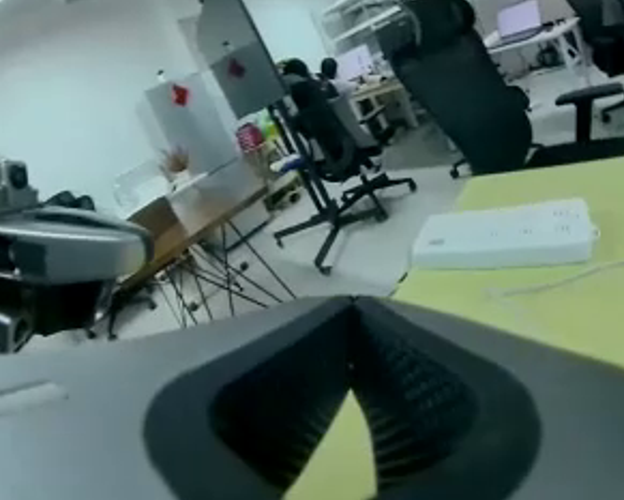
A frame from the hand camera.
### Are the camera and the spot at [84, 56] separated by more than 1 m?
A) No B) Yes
B)

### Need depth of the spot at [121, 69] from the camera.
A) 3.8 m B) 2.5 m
B)

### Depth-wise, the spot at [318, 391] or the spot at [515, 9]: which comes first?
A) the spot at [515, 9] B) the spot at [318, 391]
B)

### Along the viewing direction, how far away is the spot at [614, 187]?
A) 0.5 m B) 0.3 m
B)

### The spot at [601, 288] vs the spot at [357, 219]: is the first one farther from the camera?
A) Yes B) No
B)

